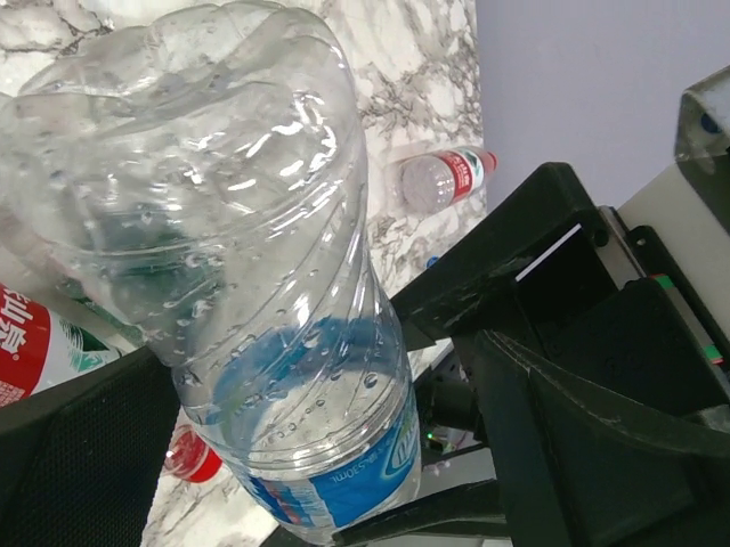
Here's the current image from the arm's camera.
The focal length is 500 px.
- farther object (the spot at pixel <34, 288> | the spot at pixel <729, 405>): the spot at pixel <34, 288>
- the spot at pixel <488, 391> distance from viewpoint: 137 mm
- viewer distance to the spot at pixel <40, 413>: 82 mm
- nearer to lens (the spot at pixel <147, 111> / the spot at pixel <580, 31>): the spot at pixel <147, 111>
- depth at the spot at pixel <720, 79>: 115 mm
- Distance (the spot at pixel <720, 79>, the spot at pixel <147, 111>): 127 mm
